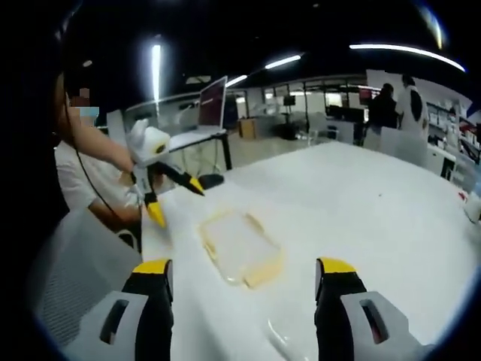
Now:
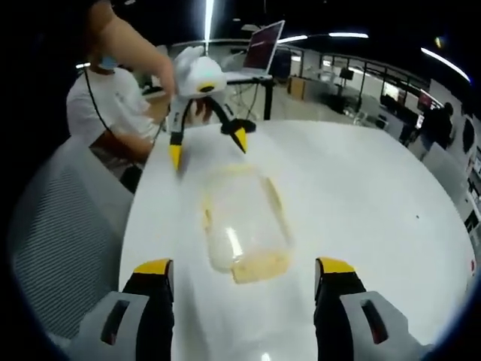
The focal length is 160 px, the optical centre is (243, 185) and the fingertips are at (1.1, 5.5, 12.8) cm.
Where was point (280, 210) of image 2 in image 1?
[263, 231]
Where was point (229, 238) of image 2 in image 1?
[233, 261]
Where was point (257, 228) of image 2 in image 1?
[251, 250]
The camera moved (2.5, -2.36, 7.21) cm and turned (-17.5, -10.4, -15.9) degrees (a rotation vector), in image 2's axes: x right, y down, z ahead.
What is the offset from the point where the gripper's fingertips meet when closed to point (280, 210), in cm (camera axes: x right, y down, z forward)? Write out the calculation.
In image 1: (263, 231)
Lens distortion: too large to triangulate
Depth by eye ≈ 23.4 cm
Right of the camera ≈ 5.7 cm
Down from the camera ≈ 3.7 cm
From the fingertips = (right, down, depth) - fingertips = (5.7, 3.7, 23.4) - (1.1, 5.5, 12.8) = (4.6, -1.8, 10.6) cm
If I closed now, would that point be between the fingertips? no
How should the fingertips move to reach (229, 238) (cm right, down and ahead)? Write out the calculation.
In image 1: (233, 261)
Lens distortion: too large to triangulate
Depth by eye ≈ 19.8 cm
Right of the camera ≈ -1.7 cm
Down from the camera ≈ 6.9 cm
From the fingertips = (right, down, depth) - fingertips = (-1.7, 6.9, 19.8) - (1.1, 5.5, 12.8) = (-2.8, 1.4, 7.0) cm
If I closed now, would that point be between the fingertips? no
